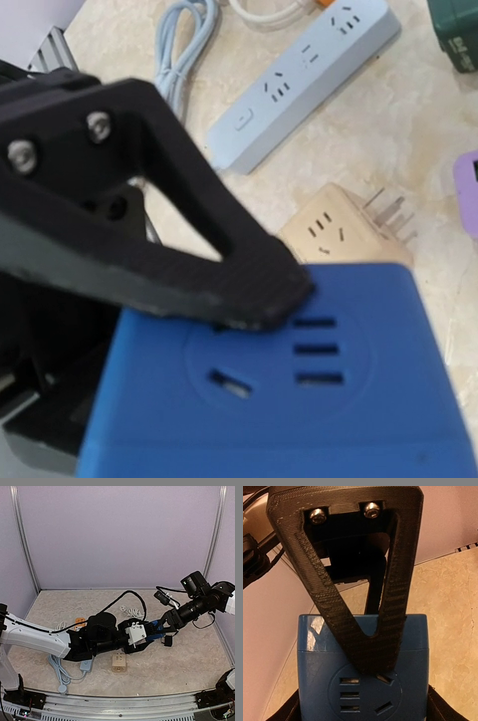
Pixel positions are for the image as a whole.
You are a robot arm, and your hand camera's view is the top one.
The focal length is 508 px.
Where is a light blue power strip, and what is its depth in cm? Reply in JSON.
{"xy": [300, 75], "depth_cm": 35.9}
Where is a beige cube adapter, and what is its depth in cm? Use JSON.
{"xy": [339, 224], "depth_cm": 28.3}
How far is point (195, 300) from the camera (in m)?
0.087
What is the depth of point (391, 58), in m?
0.348
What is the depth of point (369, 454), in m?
0.067
